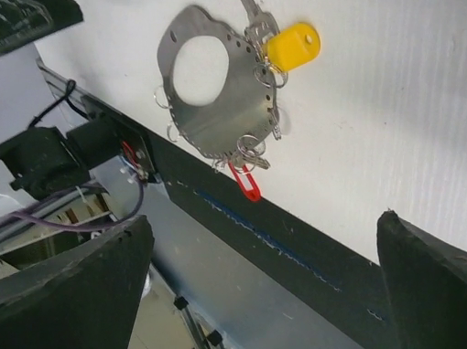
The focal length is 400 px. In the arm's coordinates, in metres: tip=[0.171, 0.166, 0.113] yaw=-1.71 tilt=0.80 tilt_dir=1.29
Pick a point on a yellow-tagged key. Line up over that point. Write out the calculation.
Yellow-tagged key: pixel (294, 46)
Going straight down, the gripper lands at: (405, 110)
Error right in the picture ≈ -0.073 m
Error up in the picture ≈ 0.010 m
Picture right, in the arm's axes = (cos(yaw), sin(yaw)) = (cos(-1.71), sin(-1.71)) = (-0.139, -0.990)
Picture up, in the arm's axes = (-sin(yaw), cos(yaw)) = (0.990, -0.139)
Move = error right × picture right + error up × picture up = -0.073 × (-0.139, -0.990) + 0.010 × (0.990, -0.139) = (0.020, 0.071) m
Goal = tip + move = (0.171, 0.166) + (0.020, 0.071) = (0.191, 0.237) m
Distance to move = √(0.020² + 0.071²) = 0.074 m
Lined up before the move (within 0.02 m)? 0.074 ≥ 0.02, so no
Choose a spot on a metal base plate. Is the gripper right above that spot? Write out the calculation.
Metal base plate: pixel (213, 124)
Going straight down, the gripper lands at: (405, 110)
Error right in the picture ≈ -0.165 m
Error up in the picture ≈ -0.098 m
Picture right, in the arm's axes = (cos(yaw), sin(yaw)) = (cos(-1.71), sin(-1.71)) = (-0.139, -0.990)
Picture up, in the arm's axes = (-sin(yaw), cos(yaw)) = (0.990, -0.139)
Move = error right × picture right + error up × picture up = -0.165 × (-0.139, -0.990) + (-0.098) × (0.990, -0.139) = (-0.074, 0.177) m
Goal = tip + move = (0.171, 0.166) + (-0.074, 0.177) = (0.097, 0.343) m
Distance to move = √((-0.074)² + 0.177²) = 0.192 m
Lined up (within 0.02 m)? 0.192 ≥ 0.02, so no
